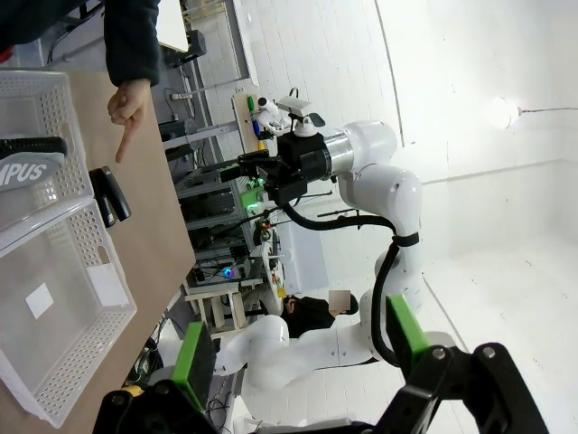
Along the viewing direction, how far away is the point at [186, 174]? 10 ft.
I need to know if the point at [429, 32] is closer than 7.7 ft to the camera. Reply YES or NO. NO.
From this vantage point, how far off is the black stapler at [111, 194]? 2 ft.
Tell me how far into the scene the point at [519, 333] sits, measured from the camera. 8 ft.
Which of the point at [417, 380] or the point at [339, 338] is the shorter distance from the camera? The point at [417, 380].
